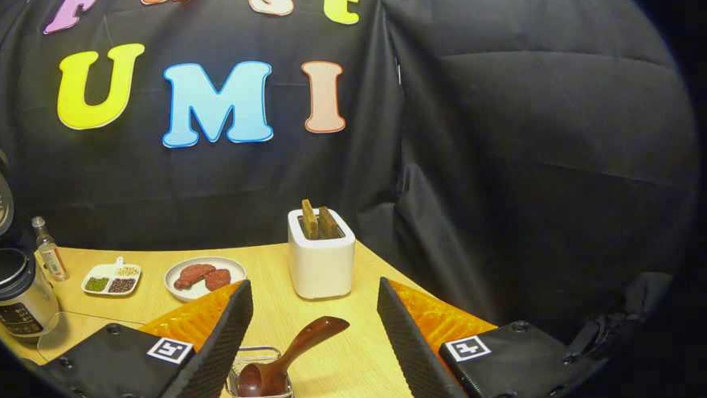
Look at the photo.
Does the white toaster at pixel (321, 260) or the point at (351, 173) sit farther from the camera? the point at (351, 173)
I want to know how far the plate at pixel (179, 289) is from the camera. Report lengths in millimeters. ~455 millimeters
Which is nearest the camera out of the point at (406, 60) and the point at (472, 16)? the point at (472, 16)
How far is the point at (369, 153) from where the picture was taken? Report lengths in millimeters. ~1010 millimeters
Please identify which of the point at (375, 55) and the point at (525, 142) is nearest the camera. the point at (525, 142)
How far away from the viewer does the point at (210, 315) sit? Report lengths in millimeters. ~92 millimeters
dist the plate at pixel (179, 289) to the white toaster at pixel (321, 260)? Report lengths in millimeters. ~348 millimeters
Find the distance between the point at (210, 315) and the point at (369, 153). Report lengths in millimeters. ~964 millimeters
